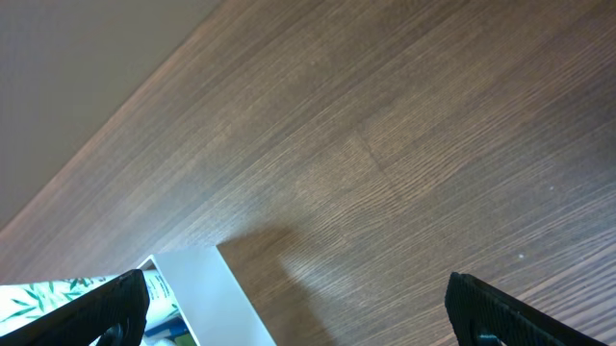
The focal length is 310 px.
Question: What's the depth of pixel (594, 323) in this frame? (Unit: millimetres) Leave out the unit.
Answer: 260

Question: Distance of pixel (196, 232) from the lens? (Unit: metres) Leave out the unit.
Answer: 0.417

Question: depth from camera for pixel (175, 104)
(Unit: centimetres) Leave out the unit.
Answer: 46.1

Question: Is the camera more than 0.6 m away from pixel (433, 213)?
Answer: no

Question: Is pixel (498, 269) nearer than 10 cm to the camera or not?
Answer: no

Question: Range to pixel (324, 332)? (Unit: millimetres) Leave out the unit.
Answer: 338

